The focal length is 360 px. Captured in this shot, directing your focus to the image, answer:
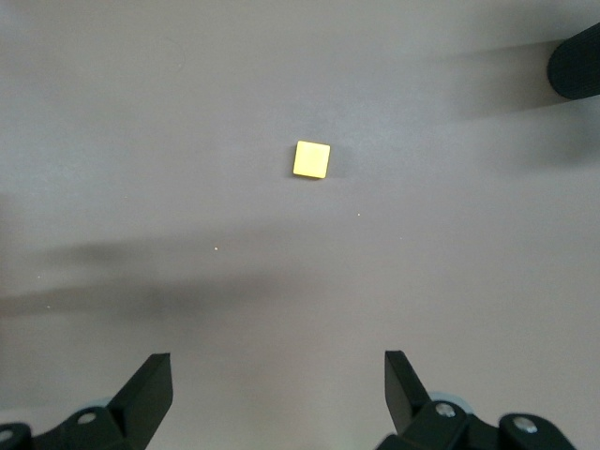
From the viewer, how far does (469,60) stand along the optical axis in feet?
1.854

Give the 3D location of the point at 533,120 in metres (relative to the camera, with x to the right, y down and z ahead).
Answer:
(0.372, -0.170, 0.577)

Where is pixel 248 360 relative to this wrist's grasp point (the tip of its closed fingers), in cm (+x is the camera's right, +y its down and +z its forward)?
(-8.4, 17.8, 47.8)

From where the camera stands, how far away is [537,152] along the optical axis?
23.03 inches

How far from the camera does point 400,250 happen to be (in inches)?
24.06

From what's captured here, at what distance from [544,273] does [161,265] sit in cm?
65.4

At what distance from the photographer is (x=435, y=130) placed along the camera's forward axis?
58.2 cm

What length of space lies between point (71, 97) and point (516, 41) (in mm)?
709

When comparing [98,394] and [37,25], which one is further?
[98,394]

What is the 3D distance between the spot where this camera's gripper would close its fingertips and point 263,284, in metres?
0.463

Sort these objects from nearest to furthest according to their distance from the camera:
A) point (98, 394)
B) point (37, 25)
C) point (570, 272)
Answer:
point (37, 25)
point (570, 272)
point (98, 394)

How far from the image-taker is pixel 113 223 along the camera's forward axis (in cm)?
60.8

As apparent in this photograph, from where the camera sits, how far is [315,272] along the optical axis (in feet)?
2.026

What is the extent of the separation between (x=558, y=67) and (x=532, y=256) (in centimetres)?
29.9

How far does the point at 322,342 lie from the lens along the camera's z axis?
0.636 m

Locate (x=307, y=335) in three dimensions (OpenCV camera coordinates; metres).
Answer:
(0.008, 0.190, 0.634)

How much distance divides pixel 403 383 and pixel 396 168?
50.6 cm

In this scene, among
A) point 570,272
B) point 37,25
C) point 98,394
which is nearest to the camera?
point 37,25

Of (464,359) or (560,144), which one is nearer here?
(560,144)

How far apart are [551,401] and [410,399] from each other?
0.727 m

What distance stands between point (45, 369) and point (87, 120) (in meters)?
0.451

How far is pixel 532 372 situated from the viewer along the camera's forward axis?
642 millimetres

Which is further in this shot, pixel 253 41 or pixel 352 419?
pixel 352 419

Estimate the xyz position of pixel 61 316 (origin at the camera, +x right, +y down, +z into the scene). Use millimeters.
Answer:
(-424, 158, 633)

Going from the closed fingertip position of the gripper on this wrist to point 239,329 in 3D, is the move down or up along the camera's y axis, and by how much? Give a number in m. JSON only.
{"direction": "down", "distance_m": 0.120}

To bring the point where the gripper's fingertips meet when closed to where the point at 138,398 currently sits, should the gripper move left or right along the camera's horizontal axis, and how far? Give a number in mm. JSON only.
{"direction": "left", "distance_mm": 43}

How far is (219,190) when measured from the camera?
59.8cm
